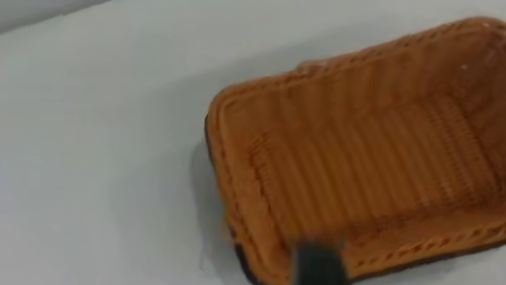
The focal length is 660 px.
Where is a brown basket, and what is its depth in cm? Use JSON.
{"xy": [375, 159], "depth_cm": 69.8}
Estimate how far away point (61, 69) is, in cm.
76.7
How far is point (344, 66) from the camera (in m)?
0.634
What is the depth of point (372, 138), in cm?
70.9
